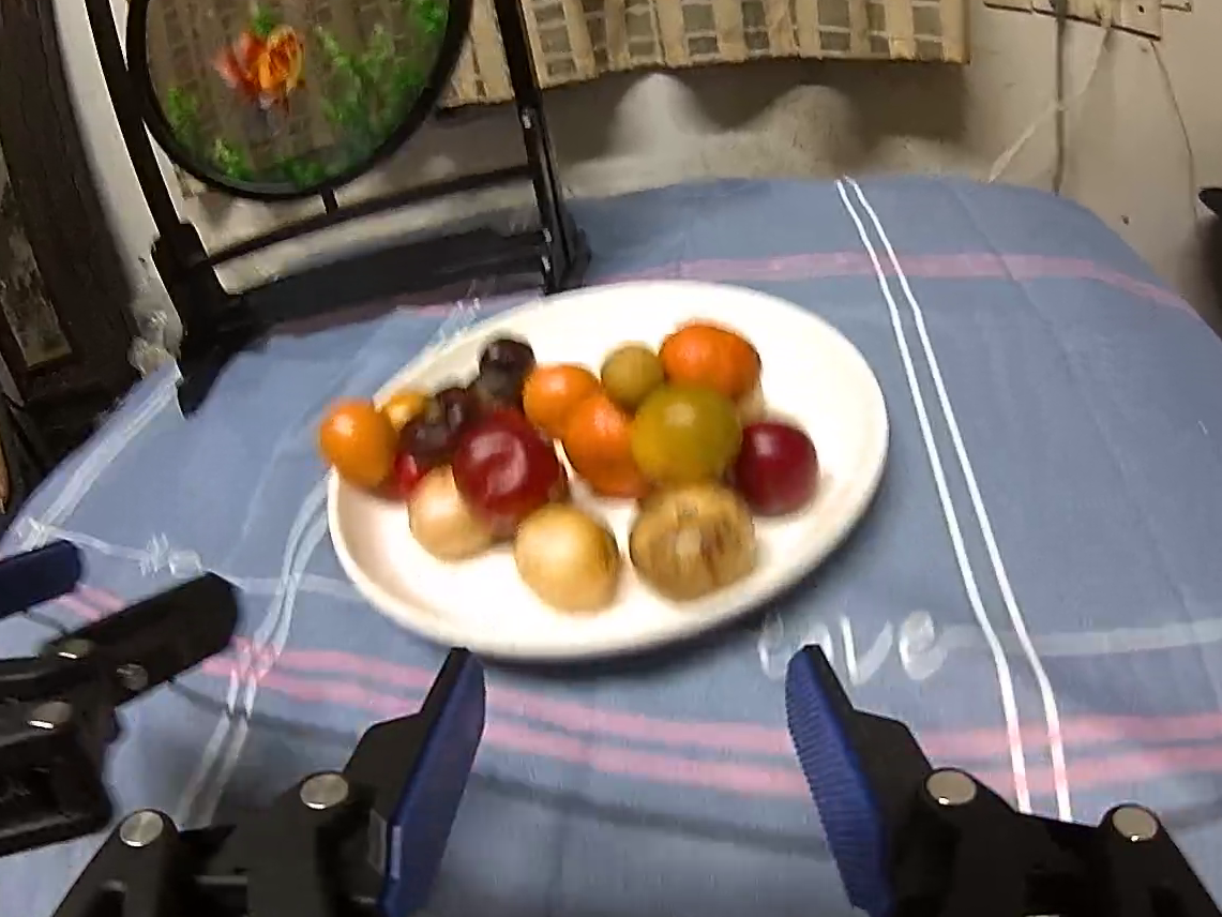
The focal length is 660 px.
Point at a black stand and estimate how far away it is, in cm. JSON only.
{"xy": [543, 252], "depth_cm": 41.3}
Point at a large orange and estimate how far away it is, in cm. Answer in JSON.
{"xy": [704, 354], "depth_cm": 25.6}
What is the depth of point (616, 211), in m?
0.56
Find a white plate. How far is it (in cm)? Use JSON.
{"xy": [817, 377], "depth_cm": 30.7}
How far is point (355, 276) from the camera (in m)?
0.47
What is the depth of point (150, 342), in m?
1.11
